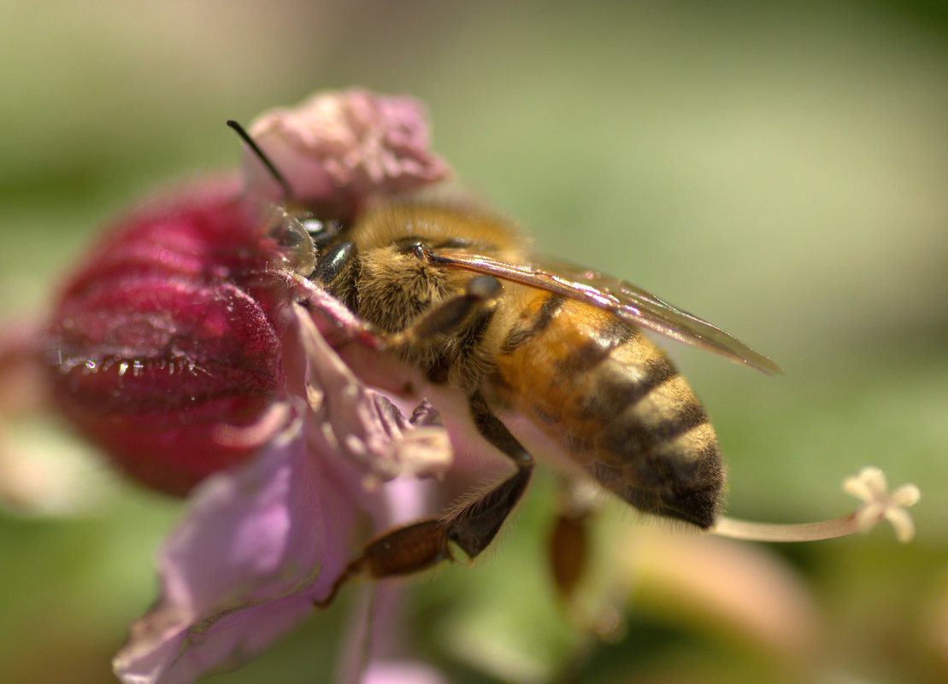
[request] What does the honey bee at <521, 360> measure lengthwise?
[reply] About 1.4 cm
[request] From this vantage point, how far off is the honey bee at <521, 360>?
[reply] About 4.0 cm
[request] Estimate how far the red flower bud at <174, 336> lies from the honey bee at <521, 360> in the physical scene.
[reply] About 0.9 cm
